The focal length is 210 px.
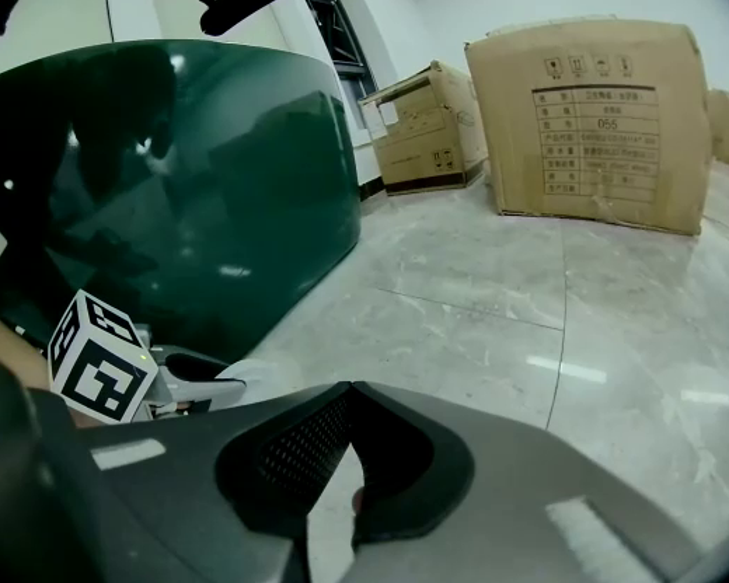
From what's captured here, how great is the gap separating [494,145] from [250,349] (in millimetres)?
710

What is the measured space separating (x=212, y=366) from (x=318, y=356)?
0.155 meters

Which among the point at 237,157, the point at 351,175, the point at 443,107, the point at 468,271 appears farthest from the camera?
the point at 443,107

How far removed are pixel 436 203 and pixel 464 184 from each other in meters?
0.216

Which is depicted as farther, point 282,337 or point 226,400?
point 282,337

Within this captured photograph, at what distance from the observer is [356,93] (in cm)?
142.1

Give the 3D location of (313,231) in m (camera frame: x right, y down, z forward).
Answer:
(-0.115, -0.135, 0.460)

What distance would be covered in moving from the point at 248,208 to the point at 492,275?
0.438 m

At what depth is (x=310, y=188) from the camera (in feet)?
1.388

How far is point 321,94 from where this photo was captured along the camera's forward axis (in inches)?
14.94

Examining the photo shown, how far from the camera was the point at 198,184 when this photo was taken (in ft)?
0.781

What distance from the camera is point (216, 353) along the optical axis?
31.4 centimetres

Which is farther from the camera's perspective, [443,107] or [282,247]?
[443,107]

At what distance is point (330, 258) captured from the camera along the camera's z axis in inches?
20.94

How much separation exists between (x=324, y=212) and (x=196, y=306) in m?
0.337

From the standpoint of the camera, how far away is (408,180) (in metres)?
0.980

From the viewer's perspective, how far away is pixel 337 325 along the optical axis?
37.0 cm

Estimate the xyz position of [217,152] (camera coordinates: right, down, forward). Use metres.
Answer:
(-0.223, -0.214, 0.246)

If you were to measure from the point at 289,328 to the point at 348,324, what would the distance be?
0.427 feet

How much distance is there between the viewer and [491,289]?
317 mm

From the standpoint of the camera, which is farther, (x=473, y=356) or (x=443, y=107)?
(x=443, y=107)

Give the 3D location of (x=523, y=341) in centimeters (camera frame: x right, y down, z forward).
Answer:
(19.7, 6.3, 22.8)

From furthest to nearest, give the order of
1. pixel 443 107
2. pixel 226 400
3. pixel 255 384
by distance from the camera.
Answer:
pixel 443 107 → pixel 255 384 → pixel 226 400
